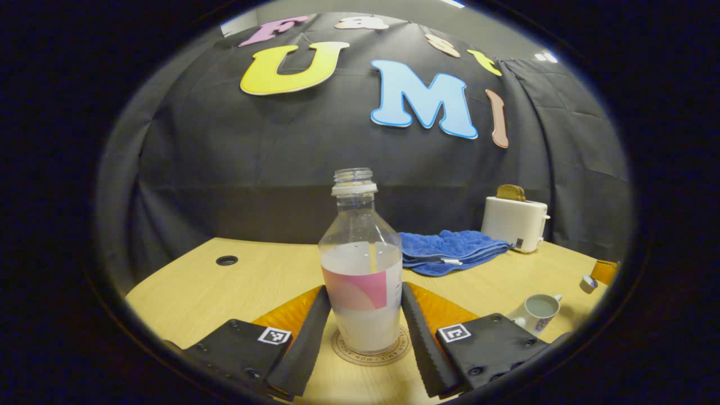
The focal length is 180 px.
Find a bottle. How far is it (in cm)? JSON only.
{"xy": [361, 243], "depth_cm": 10.5}
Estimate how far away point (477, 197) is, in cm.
52.0
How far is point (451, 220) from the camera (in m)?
0.518
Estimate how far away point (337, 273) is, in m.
0.104
